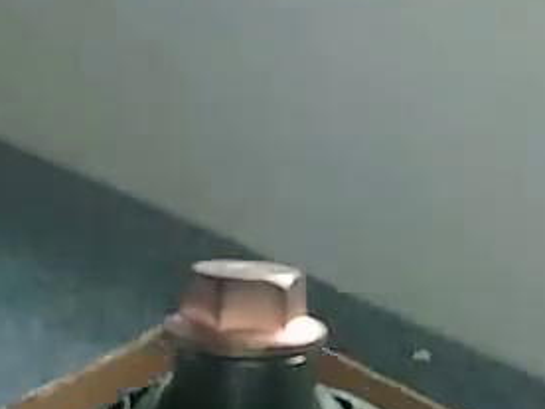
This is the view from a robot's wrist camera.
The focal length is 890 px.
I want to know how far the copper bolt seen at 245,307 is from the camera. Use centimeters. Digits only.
11
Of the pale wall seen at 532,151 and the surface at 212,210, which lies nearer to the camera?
pale wall seen at 532,151
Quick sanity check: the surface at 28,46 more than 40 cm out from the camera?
Yes
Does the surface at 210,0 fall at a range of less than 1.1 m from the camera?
Yes
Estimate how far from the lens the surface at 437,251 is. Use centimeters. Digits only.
50
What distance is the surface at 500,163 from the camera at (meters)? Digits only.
0.47
